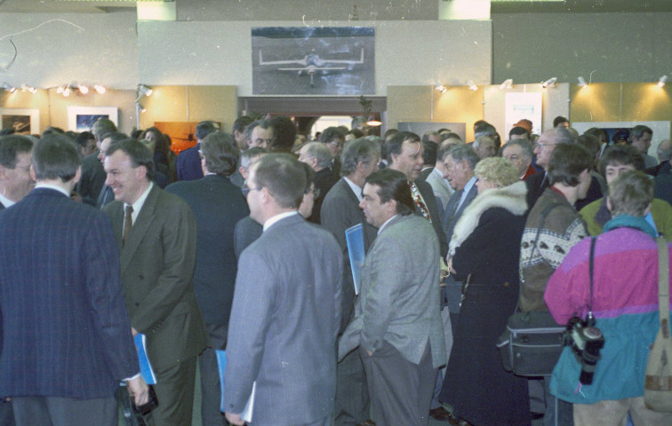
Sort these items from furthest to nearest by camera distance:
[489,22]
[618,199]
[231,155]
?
[489,22] → [231,155] → [618,199]

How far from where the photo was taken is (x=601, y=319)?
301 centimetres

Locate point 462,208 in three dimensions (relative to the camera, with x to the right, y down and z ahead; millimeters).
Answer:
(834, -32, 4590)

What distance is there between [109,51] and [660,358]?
13.7 meters

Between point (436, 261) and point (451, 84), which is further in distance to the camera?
point (451, 84)

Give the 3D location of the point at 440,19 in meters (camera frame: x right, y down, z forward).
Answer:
(1.98, -3.67, 13.22)

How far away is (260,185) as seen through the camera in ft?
8.04

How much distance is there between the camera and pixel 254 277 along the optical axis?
229 centimetres

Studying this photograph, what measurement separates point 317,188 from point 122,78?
11564mm

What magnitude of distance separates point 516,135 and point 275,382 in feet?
16.0

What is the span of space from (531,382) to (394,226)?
1762mm

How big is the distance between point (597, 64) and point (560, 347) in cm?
1260

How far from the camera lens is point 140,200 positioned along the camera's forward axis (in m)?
3.19

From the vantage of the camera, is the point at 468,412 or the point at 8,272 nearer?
the point at 8,272

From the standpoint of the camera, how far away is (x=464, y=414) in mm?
3902

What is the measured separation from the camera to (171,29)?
515 inches

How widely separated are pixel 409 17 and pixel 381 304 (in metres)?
11.3

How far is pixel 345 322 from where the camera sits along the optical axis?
389 cm

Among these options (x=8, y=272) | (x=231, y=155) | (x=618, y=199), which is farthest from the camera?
(x=231, y=155)

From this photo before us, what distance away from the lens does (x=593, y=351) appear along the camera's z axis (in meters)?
2.94

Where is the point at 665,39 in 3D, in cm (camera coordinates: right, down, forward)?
(685, -361, 1449)

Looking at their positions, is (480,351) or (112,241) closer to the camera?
(112,241)

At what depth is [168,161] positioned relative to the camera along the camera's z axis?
7156 millimetres
